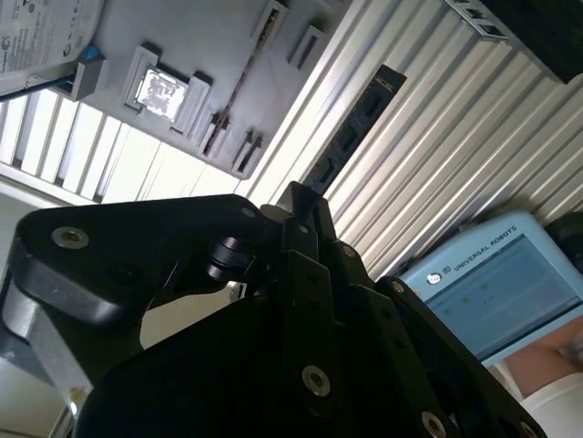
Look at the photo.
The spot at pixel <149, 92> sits 31.0 cm from the camera.
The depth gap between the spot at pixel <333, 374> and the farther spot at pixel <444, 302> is 38.1 cm.
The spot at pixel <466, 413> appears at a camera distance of 8.2 cm.
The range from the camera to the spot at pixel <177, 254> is 9.1 cm.
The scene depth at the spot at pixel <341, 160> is 14.2 cm.
